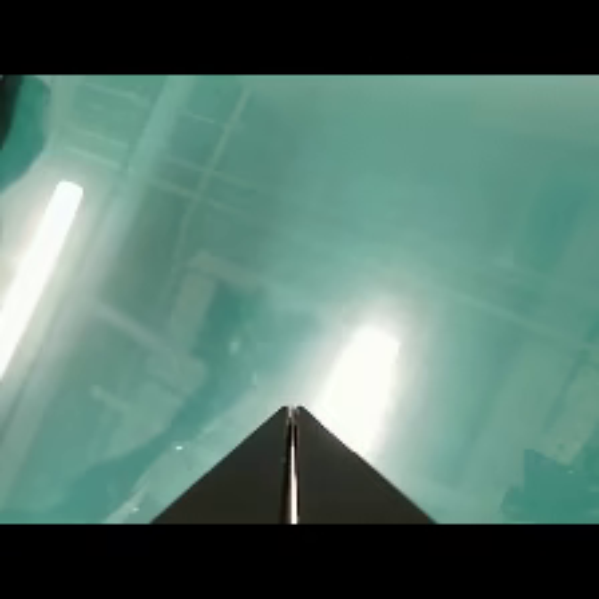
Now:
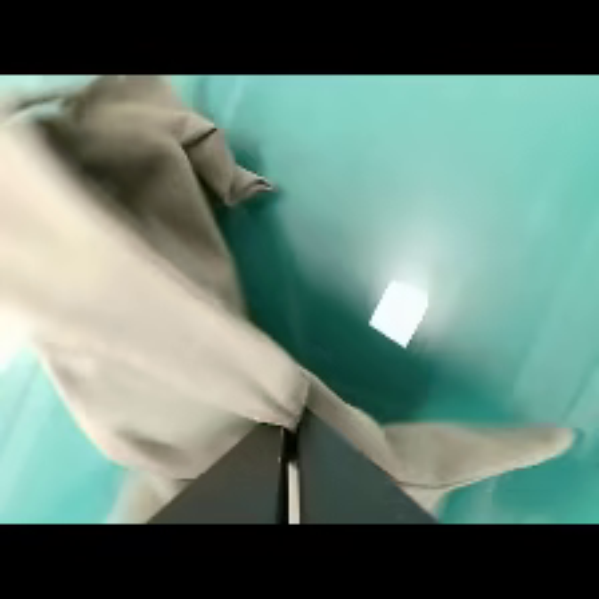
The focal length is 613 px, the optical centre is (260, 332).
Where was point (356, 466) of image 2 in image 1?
on the gripper
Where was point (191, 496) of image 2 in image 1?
on the gripper
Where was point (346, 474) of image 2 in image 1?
on the gripper
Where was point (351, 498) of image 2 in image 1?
on the gripper
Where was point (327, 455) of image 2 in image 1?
on the gripper
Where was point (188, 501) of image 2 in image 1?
on the gripper
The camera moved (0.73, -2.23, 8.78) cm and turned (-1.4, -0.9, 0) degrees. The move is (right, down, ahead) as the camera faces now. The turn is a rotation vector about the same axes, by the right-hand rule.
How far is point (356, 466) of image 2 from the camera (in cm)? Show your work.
Same point in image 1: it moves with the camera, so can't triangulate
Depth ≈ 12.7 cm
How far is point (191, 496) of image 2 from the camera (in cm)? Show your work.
Same point in image 1: it moves with the camera, so can't triangulate
Depth ≈ 11.1 cm
